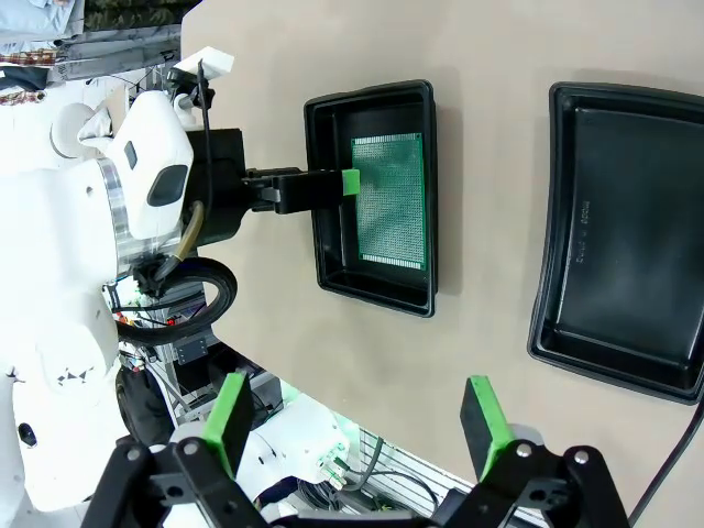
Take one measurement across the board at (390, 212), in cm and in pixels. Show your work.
Real size ≈ 12.1 cm
Edges: (386, 135), (393, 266)
Size in pixels = sqrt((393 - 386)^2 + (266 - 135)^2) = 131 px
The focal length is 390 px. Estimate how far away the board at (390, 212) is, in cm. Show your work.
Depth = focal length * real size / size in pixels = 390 * 12.1 / 131 = 36.0 cm
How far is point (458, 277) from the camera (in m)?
0.328
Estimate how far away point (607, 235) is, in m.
0.229
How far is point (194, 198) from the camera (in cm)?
24.8
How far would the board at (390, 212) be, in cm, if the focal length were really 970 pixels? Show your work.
Depth = focal length * real size / size in pixels = 970 * 12.1 / 131 = 89.6 cm
